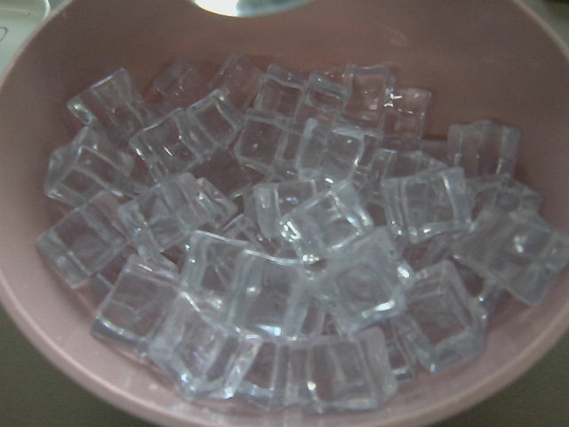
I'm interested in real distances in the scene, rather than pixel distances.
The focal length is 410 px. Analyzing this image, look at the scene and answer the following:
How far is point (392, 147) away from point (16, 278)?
154 mm

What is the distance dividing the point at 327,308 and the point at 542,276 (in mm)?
64

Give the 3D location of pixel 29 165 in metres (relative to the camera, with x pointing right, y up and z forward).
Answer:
(-0.093, 0.019, 0.150)

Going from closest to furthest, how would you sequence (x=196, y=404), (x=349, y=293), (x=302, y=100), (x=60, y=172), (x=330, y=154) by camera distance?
(x=196, y=404)
(x=349, y=293)
(x=60, y=172)
(x=330, y=154)
(x=302, y=100)

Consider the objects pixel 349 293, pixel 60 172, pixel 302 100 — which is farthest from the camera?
pixel 302 100

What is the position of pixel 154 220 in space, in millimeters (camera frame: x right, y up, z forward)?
(-48, -2, 151)

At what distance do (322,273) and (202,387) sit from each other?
49 mm

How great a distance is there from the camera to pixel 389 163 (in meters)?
0.174

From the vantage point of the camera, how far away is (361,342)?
0.394 ft

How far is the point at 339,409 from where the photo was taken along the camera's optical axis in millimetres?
111

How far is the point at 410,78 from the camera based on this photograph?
20.2cm

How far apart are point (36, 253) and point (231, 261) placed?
64 mm

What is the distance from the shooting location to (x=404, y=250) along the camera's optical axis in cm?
14.6

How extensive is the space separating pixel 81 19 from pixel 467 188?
0.167m

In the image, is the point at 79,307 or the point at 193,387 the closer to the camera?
the point at 193,387

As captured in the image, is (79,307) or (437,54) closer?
(79,307)

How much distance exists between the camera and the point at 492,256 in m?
0.134

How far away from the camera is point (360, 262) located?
13.4cm

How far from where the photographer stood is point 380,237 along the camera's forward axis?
13.9cm

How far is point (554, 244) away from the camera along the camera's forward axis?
0.125 m

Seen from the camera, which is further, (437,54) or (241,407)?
(437,54)

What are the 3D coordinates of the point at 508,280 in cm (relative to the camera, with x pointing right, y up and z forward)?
(6.8, -2.0, 12.6)

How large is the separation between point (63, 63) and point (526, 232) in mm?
181
